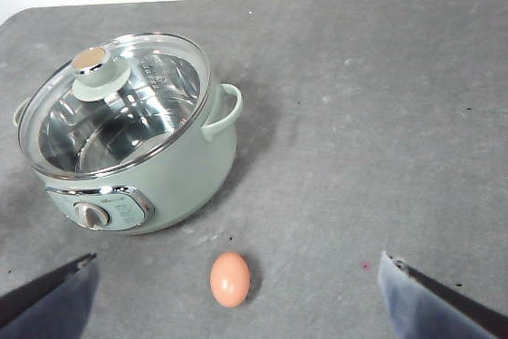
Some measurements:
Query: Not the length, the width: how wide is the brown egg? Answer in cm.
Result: 4.1 centimeters.
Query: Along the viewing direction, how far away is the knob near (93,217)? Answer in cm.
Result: 44.5 centimeters.
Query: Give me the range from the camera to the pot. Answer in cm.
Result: 56.6 centimeters.
